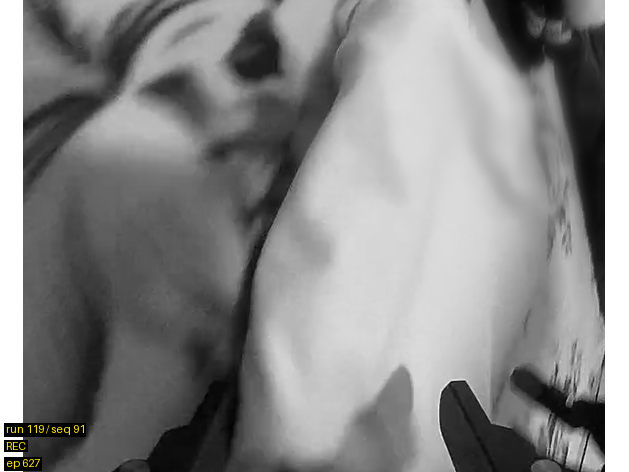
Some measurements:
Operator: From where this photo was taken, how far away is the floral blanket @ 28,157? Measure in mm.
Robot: ~78 mm.
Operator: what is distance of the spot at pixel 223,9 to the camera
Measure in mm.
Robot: ~122 mm.
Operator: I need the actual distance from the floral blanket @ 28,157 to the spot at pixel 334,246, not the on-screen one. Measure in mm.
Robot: ~84 mm.
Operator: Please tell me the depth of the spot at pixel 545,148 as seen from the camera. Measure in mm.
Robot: ~420 mm.
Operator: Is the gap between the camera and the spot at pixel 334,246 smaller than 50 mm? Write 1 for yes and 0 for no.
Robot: 0
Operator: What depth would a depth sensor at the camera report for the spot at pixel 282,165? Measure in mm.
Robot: ~136 mm.
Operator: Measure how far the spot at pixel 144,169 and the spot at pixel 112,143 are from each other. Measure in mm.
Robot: ~11 mm.
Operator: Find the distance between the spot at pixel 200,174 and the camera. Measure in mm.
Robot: ~113 mm.
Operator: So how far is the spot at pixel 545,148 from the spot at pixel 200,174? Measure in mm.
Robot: ~435 mm.
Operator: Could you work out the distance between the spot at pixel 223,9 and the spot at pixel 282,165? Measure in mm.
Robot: ~58 mm.
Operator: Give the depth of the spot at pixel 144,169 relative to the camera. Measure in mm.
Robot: ~101 mm.
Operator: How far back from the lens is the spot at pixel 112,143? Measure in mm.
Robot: ~95 mm.
